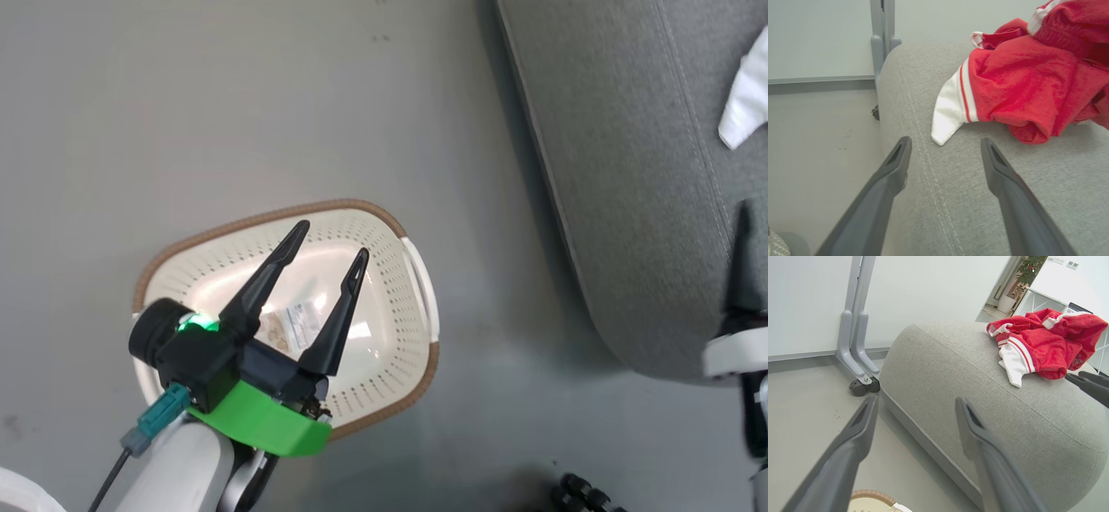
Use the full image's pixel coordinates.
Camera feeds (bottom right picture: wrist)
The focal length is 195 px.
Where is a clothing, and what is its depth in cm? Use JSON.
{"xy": [1044, 344], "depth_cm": 39.6}
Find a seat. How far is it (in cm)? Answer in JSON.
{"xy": [993, 414], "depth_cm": 38.2}
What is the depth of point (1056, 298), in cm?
308.5
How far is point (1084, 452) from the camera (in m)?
0.322
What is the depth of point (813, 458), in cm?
46.9
